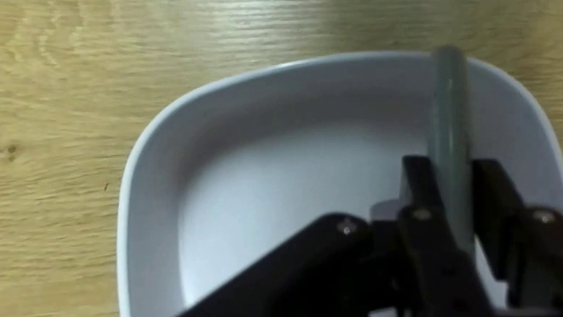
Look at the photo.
Judging by eye, point (233, 42) is 27cm from the camera.
Measured from the camera, the farther of the grey-green marker at (450, 114) and the white lunchbox at (284, 193) is the white lunchbox.
Between point (328, 129) and point (333, 227), the one that comes first in depth is point (333, 227).
